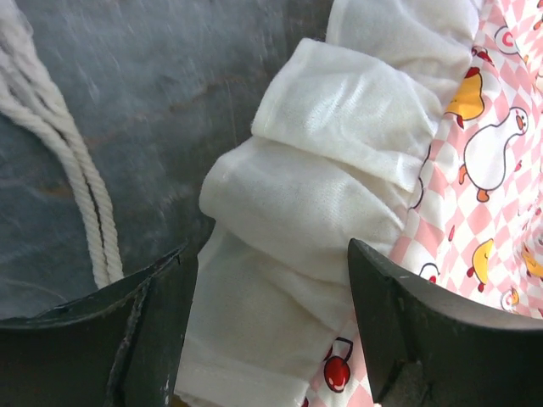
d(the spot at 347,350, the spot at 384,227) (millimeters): 54
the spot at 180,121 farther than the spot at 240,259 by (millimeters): 37
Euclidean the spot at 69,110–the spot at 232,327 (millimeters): 125
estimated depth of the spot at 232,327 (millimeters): 148
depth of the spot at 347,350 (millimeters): 135
